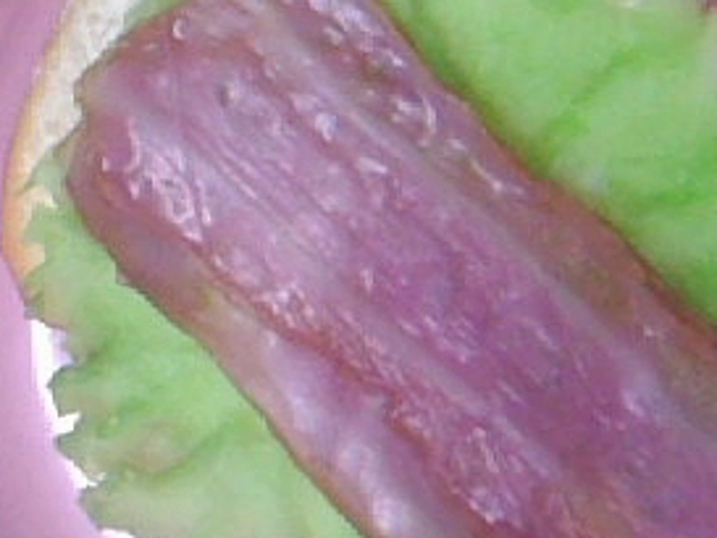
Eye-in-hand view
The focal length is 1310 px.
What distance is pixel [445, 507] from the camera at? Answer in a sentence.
Measured from the camera, pixel [445, 507] is 19.1 cm away.

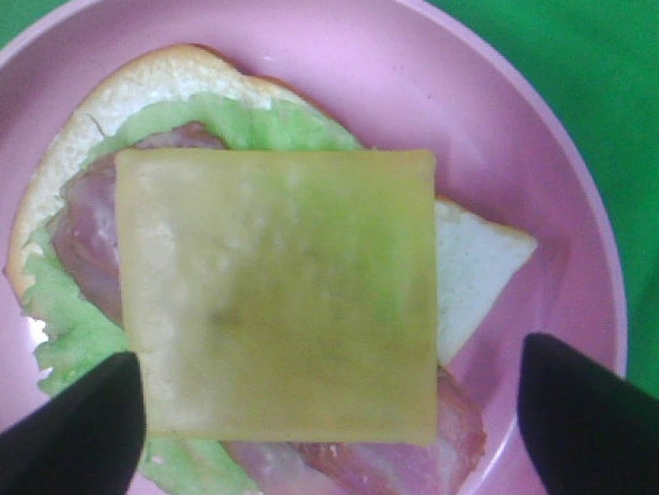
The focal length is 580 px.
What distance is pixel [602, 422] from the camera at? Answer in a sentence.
Measured from the camera, pixel [602, 422] is 9.1 cm away.

